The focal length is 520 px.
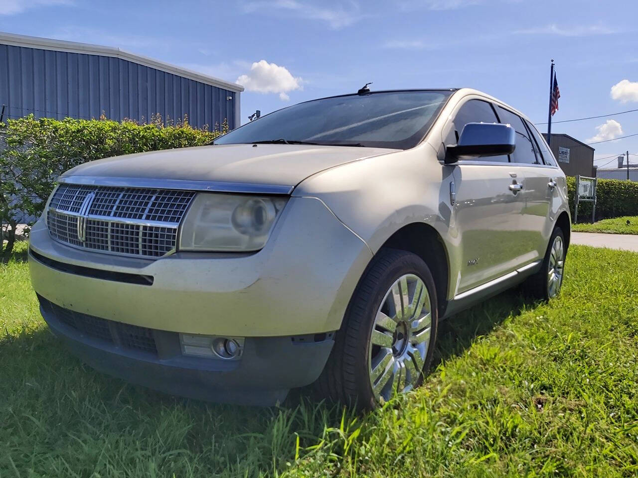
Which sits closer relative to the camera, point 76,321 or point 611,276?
point 76,321

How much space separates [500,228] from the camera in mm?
3111

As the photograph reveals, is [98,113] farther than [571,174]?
No

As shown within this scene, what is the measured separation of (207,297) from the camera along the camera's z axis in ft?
5.65

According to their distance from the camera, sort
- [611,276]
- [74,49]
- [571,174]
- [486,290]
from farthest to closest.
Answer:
[571,174] > [74,49] > [611,276] > [486,290]

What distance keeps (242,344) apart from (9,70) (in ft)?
48.5

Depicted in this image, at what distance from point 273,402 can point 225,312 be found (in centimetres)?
40

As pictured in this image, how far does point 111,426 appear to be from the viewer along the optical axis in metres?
2.03

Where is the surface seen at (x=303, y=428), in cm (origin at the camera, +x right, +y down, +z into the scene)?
(-6, 74, 204)

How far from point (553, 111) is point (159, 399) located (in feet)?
85.3

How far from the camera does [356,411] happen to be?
6.77ft

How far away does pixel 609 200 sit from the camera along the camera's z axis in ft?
62.7

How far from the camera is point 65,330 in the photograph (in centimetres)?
220

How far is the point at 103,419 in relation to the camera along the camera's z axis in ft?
6.86

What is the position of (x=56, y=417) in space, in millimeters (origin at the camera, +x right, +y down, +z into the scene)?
(-1058, 720, 2107)

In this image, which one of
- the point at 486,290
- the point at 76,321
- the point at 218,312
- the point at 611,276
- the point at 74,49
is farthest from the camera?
the point at 74,49

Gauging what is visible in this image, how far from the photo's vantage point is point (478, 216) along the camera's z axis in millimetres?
2816

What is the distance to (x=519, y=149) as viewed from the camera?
385 cm

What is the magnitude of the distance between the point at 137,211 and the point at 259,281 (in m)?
0.59

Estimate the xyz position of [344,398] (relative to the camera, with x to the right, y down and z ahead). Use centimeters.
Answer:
(10, 61, 201)

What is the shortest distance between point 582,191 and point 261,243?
50.8ft

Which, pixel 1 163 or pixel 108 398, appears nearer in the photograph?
pixel 108 398

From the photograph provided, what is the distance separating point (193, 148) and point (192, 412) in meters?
1.39
